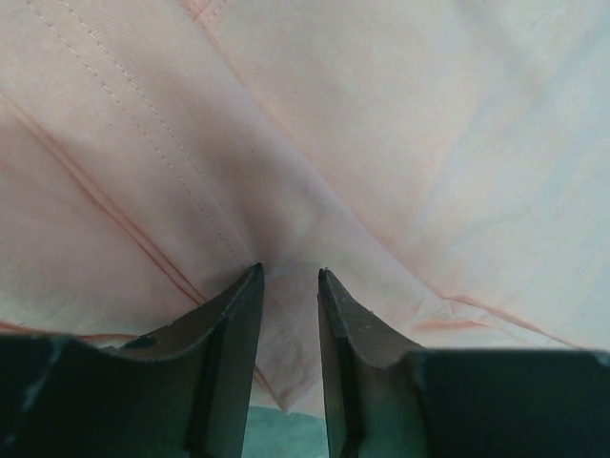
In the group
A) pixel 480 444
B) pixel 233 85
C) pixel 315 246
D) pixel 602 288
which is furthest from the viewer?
pixel 602 288

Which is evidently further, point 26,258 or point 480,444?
point 26,258

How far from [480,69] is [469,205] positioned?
0.222ft

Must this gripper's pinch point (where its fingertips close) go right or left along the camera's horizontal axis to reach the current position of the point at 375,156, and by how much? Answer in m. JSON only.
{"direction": "right", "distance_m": 0.037}

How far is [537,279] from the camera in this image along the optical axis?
254 mm

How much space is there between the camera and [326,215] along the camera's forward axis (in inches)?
6.23

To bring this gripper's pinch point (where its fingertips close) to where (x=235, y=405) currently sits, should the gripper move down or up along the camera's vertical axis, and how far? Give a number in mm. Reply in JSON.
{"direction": "down", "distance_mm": 27}

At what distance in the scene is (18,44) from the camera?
0.099 m

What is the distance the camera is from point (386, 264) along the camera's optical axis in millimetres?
183

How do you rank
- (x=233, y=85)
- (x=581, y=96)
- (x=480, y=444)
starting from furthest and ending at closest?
(x=581, y=96) > (x=233, y=85) > (x=480, y=444)

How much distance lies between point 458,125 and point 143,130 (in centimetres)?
14.0

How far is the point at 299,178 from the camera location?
14.7 centimetres

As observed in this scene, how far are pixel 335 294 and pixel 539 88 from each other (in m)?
0.168

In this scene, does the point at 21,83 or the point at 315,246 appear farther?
the point at 315,246

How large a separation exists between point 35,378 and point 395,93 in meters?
0.155

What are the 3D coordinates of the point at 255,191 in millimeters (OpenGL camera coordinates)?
(-18, 15, -142)

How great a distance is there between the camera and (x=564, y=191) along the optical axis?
0.233m

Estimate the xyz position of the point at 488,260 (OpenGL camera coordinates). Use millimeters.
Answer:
(111, -18, -223)

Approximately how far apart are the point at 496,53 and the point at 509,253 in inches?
4.67

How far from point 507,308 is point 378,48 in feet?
0.638

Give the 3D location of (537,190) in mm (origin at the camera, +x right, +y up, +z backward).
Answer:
(140, 25, -221)

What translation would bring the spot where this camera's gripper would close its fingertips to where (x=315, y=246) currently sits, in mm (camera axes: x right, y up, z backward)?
(11, 11, -13)

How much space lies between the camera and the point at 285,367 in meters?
0.176

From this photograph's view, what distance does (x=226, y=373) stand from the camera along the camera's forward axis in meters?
0.082

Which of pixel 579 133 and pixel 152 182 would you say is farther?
pixel 579 133

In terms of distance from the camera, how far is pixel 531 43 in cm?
18.0

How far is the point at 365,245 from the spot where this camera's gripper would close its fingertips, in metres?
0.044
